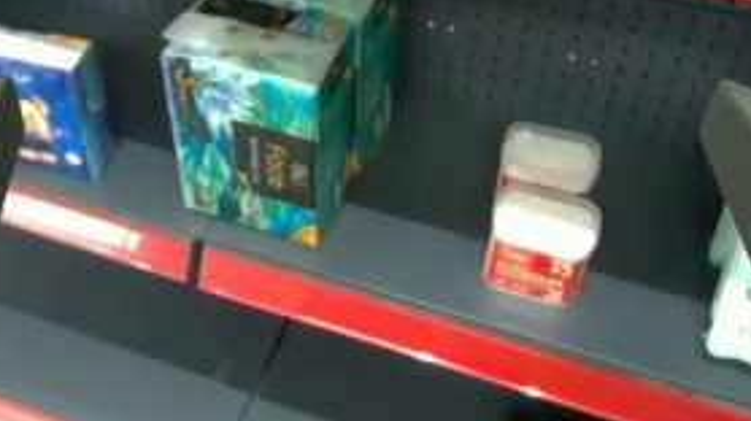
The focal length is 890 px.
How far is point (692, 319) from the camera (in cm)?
72.9
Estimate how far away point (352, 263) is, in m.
0.76
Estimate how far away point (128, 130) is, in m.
0.90
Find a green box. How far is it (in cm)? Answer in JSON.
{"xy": [257, 60], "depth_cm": 66.7}
